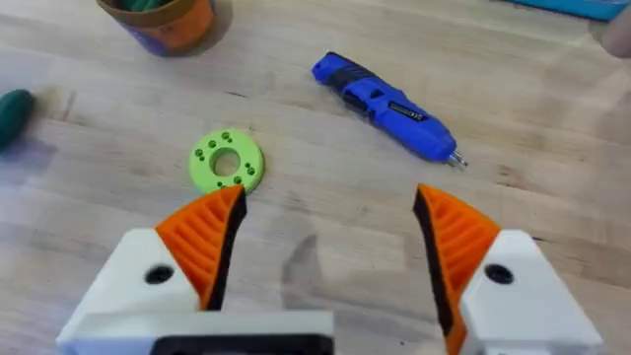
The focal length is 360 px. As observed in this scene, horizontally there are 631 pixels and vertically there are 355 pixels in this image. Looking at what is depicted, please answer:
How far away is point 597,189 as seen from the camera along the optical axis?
0.32 meters

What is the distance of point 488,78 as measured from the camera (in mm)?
363

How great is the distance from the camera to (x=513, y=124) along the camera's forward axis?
345 mm

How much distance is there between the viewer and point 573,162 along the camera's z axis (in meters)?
0.33

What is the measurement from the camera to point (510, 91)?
1.175 feet

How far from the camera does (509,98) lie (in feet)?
1.17

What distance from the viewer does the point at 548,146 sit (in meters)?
0.34

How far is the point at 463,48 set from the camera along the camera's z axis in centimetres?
37.7

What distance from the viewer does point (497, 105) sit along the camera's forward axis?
353mm
